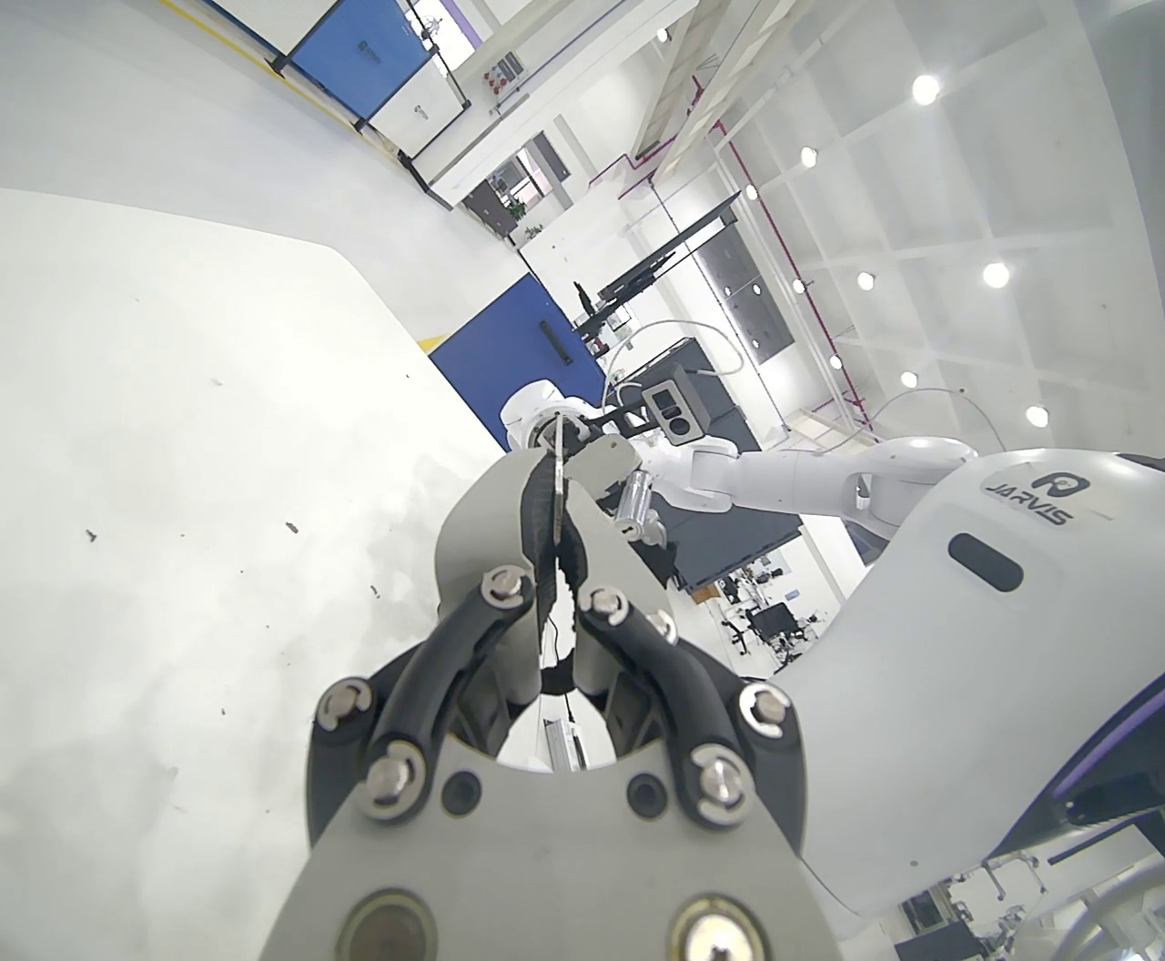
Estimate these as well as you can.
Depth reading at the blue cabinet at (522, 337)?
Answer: 121.0 cm
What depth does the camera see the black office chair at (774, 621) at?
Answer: 583.1 cm
